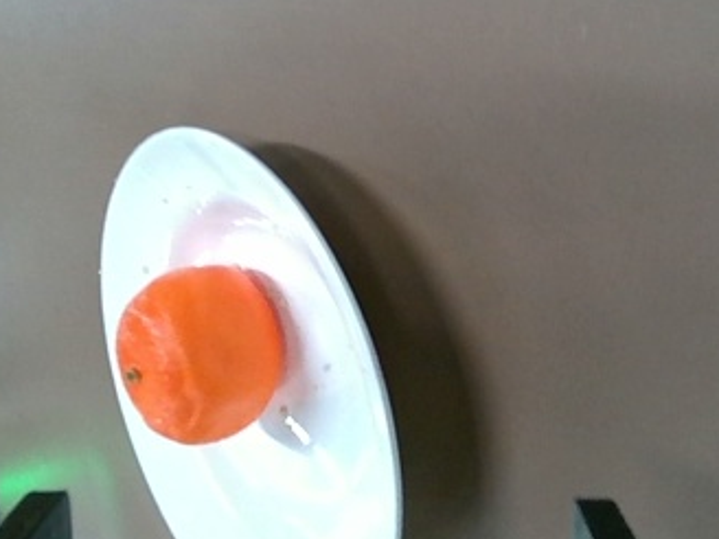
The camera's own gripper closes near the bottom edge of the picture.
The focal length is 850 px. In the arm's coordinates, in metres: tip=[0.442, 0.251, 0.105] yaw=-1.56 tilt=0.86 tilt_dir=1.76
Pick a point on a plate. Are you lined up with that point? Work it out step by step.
Plate: at (283, 515)
Going straight down, the gripper lands at: (649, 350)
Offset right in the image ≈ -0.166 m
Offset up in the image ≈ -0.129 m
Image right, in the arm's axes = (cos(yaw), sin(yaw)) = (cos(-1.56), sin(-1.56)) = (0.011, -1.000)
Image up, in the arm's axes = (-sin(yaw), cos(yaw)) = (1.000, 0.011)
Move = offset right × image right + offset up × image up = -0.166 × (0.011, -1.000) + (-0.129) × (1.000, 0.011) = (-0.131, 0.165) m
New position = tip + move = (0.442, 0.251) + (-0.131, 0.165) = (0.311, 0.416) m
Distance to move = √((-0.131)² + 0.165²) = 0.211 m
Lined up (within 0.02 m)? 0.211 ≥ 0.02, so no
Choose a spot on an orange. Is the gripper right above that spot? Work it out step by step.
Orange: at (200, 347)
Going straight down, the gripper lands at: (649, 350)
Offset right in the image ≈ -0.166 m
Offset up in the image ≈ -0.037 m
Image right, in the arm's axes = (cos(yaw), sin(yaw)) = (cos(-1.56), sin(-1.56)) = (0.011, -1.000)
Image up, in the arm's axes = (-sin(yaw), cos(yaw)) = (1.000, 0.011)
Move = offset right × image right + offset up × image up = -0.166 × (0.011, -1.000) + (-0.037) × (1.000, 0.011) = (-0.039, 0.166) m
New position = tip + move = (0.442, 0.251) + (-0.039, 0.166) = (0.403, 0.417) m
Distance to move = √((-0.039)² + 0.166²) = 0.171 m
Lined up (within 0.02 m)? 0.171 ≥ 0.02, so no
